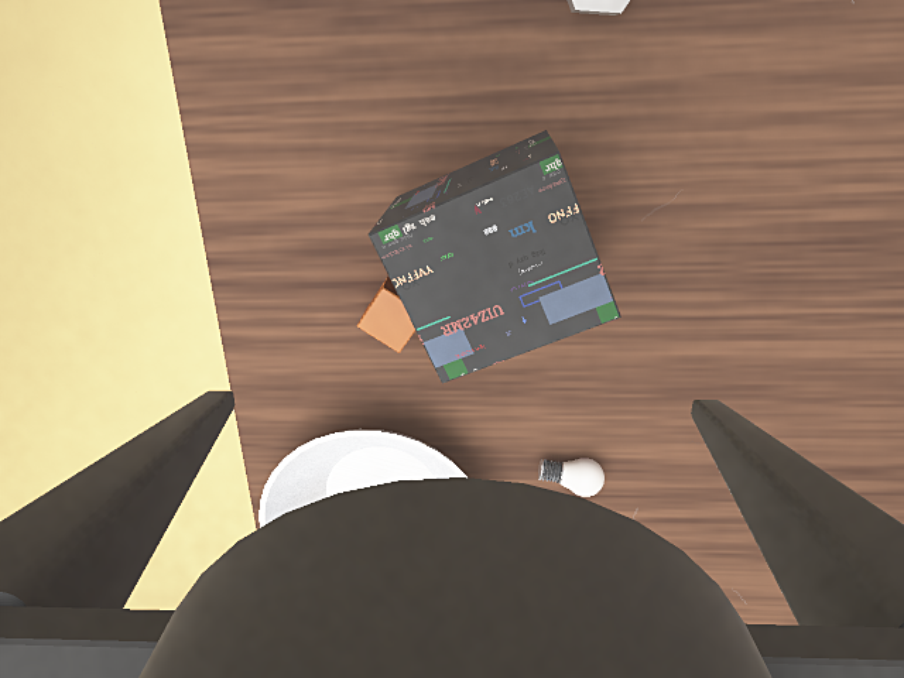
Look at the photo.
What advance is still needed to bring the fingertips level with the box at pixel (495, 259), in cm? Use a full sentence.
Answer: The approach depth from the fingertips to the box at pixel (495, 259) is about 10.4 centimetres.
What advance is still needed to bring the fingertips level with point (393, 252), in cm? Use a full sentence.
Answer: The approach depth from the fingertips to point (393, 252) is about 10.6 centimetres.
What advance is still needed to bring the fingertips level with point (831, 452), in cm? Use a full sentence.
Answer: The approach depth from the fingertips to point (831, 452) is about 17.3 centimetres.
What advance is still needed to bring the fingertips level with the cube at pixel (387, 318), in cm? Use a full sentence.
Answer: The approach depth from the fingertips to the cube at pixel (387, 318) is about 15.9 centimetres.
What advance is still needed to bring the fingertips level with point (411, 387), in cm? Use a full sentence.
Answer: The approach depth from the fingertips to point (411, 387) is about 18.4 centimetres.
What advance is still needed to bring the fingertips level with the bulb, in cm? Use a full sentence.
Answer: The approach depth from the fingertips to the bulb is about 16.3 centimetres.
